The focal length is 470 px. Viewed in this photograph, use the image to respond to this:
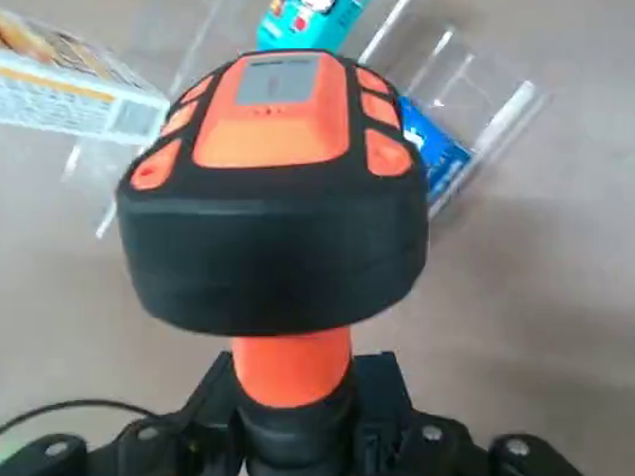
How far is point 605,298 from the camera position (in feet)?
1.027

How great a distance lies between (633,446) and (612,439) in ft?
0.040

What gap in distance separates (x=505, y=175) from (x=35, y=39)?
32.9 centimetres

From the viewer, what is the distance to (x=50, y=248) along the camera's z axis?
70.0cm

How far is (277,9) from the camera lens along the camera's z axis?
0.990 feet

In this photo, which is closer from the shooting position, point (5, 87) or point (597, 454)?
point (5, 87)

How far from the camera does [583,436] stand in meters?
0.324

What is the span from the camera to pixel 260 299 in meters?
0.074

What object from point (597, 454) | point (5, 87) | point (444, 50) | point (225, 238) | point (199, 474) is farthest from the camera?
point (444, 50)

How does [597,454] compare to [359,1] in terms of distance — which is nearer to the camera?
[359,1]

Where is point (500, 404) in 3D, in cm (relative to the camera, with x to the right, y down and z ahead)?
(14.1, 12.8, 35.5)

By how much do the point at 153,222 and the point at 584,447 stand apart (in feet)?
1.194

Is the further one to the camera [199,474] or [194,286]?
[199,474]

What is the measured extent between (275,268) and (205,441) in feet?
0.200

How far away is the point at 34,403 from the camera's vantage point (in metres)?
0.736

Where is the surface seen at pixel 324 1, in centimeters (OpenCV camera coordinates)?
(0.4, -14.5, 28.2)

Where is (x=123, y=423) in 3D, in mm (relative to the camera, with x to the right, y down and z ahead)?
(-250, 240, 616)

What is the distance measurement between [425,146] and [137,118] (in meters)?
0.190

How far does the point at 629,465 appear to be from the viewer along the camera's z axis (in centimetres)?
31.0

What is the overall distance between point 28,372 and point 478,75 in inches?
30.27

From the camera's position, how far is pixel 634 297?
0.304m

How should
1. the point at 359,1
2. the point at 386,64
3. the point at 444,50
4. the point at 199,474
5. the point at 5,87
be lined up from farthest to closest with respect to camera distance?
the point at 386,64
the point at 444,50
the point at 359,1
the point at 5,87
the point at 199,474

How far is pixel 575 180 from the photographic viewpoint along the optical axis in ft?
1.050
